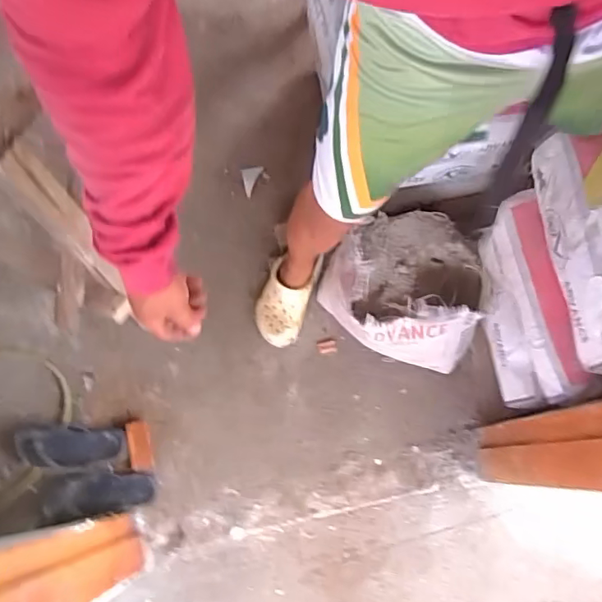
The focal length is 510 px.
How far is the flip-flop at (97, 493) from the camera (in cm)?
112.3
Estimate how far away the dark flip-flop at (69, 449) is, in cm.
115.5
